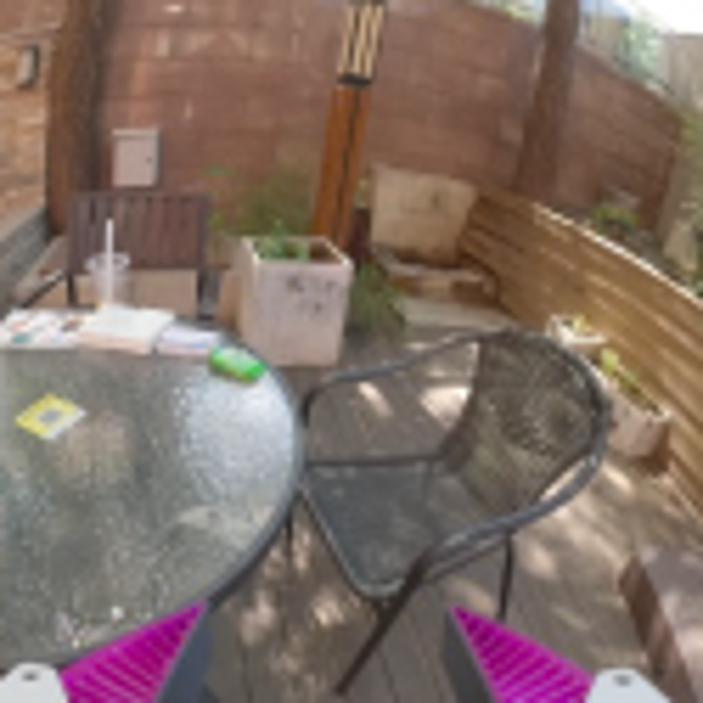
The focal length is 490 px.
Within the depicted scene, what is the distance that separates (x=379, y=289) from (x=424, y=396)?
104.4 cm

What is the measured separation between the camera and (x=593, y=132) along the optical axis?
4.00 metres

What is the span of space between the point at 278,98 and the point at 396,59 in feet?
3.18

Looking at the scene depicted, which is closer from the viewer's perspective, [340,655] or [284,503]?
[284,503]

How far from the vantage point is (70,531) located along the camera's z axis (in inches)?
17.80

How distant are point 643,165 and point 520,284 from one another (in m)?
2.68

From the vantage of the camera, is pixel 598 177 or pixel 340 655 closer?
pixel 340 655

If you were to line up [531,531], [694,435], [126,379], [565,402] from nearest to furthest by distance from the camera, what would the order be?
[126,379] < [565,402] < [531,531] < [694,435]

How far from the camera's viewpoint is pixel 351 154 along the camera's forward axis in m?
2.42

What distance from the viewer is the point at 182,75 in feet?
9.78

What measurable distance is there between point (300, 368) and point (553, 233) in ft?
6.27

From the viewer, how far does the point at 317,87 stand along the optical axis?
328.6 cm

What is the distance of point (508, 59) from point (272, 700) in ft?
14.65

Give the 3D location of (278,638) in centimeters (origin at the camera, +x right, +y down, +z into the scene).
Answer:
(-17.9, 70.7, 106.8)

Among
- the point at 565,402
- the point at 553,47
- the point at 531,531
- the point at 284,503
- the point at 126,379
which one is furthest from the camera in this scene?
the point at 553,47

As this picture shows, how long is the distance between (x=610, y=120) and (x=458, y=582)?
460.2cm

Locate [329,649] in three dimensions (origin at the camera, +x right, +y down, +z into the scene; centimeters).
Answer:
(-5.0, 73.4, 106.4)

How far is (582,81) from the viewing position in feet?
12.15

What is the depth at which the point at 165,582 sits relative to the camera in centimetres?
42.7

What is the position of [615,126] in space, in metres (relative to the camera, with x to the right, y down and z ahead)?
(2.620, -2.361, 3.995)

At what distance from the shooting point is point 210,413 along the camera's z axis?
68.7cm

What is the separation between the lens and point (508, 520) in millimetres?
778

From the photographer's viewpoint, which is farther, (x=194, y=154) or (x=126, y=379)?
(x=194, y=154)
